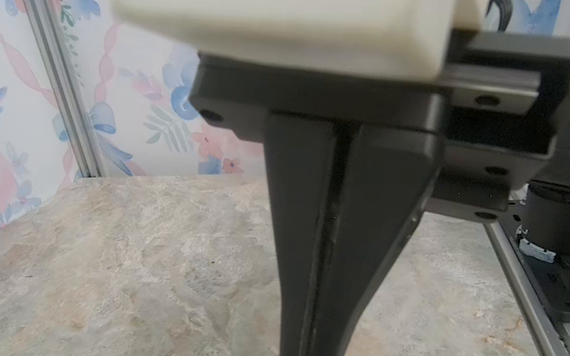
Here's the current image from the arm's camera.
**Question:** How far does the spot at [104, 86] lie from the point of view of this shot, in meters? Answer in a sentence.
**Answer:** The spot at [104, 86] is at a depth of 0.797 meters.

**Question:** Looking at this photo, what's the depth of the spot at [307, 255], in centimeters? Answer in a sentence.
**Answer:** The depth of the spot at [307, 255] is 10.4 centimeters.

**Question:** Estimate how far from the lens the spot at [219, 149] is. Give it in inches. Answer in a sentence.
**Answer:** The spot at [219, 149] appears at a camera distance of 31.3 inches.

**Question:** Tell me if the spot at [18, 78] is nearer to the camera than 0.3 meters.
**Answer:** No

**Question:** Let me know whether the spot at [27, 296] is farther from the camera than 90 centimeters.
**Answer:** No

